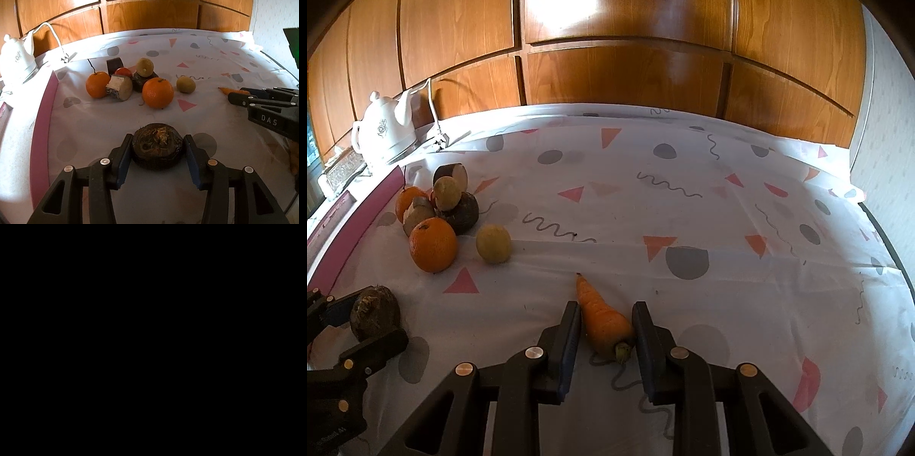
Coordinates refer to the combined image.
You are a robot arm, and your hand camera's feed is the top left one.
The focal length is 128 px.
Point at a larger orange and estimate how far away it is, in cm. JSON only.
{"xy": [157, 92], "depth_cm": 14.5}
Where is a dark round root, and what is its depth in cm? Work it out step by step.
Pixel: (157, 146)
Endpoints: (131, 146), (183, 146)
Size in the image = 183 - 131 = 52 px
True size: about 4.3 cm
Distance from the camera = focal length * true size / size in the image = 128 * 4.3 / 52 = 10.6 cm
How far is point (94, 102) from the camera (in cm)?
16.5
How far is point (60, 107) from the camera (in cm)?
15.4
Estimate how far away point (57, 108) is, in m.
0.152
